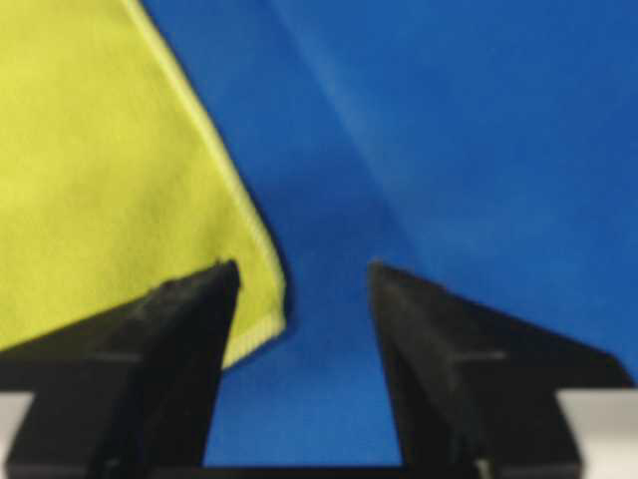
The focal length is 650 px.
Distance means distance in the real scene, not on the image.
distance from the point at (249,319) to the point at (546,426) is roughly 6.6 inches
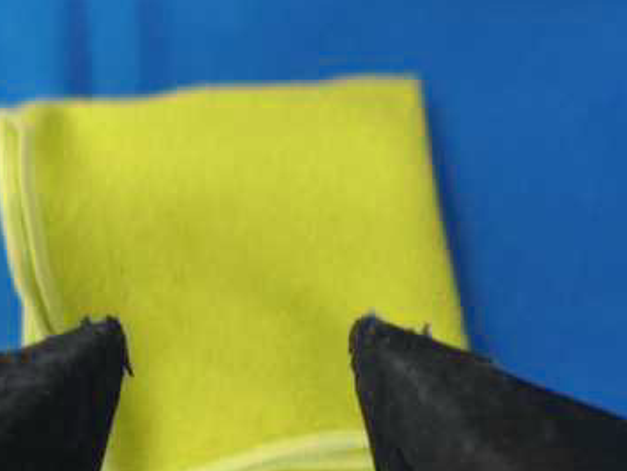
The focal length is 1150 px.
distance from the point at (480,418) to the point at (479,232) is roughly 12.1 inches
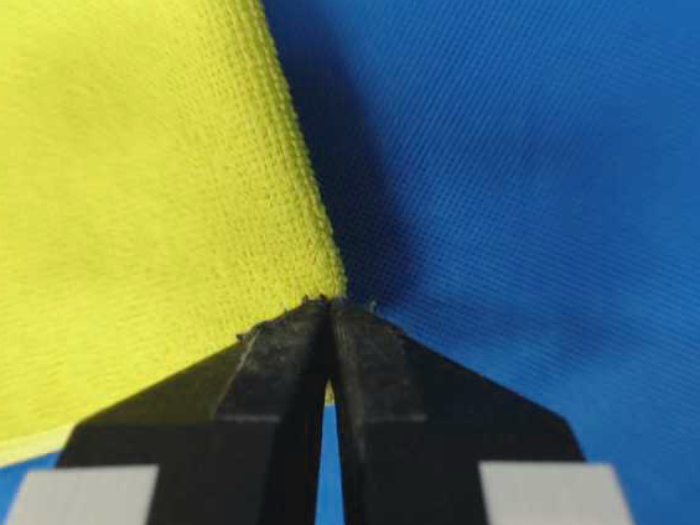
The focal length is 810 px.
distance from the point at (520,523) to the point at (39,369) is roughly 4.6 inches
